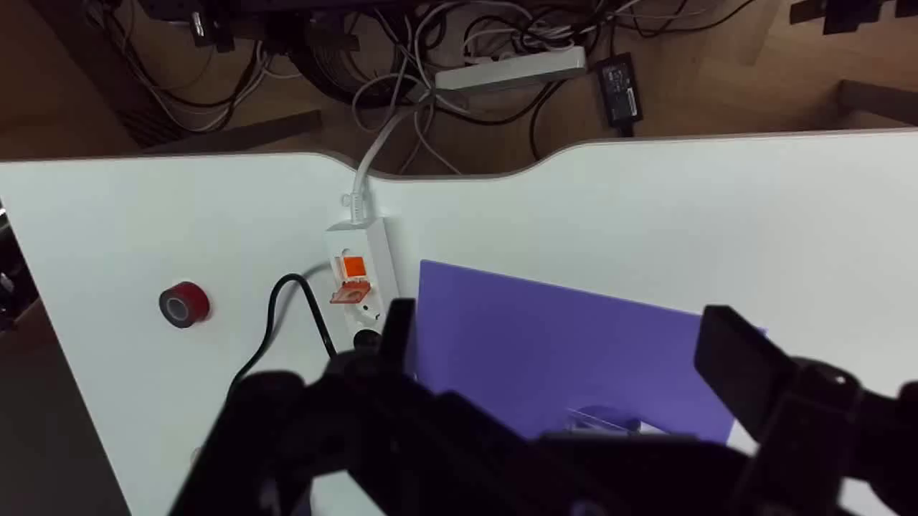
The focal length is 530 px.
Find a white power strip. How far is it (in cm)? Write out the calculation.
Position in the image: (524, 70)
Edge pixels: (435, 87), (586, 59)
Size in the image = sqrt((586 - 435)**2 + (87 - 59)**2) = 154 px
Actual size ~ 34.2 cm
Depth = focal length * actual size / size in the image = 530 * 34.2 / 154 = 117.7 cm
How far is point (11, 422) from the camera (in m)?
1.20
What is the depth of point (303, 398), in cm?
10.7
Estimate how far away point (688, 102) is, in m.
1.06
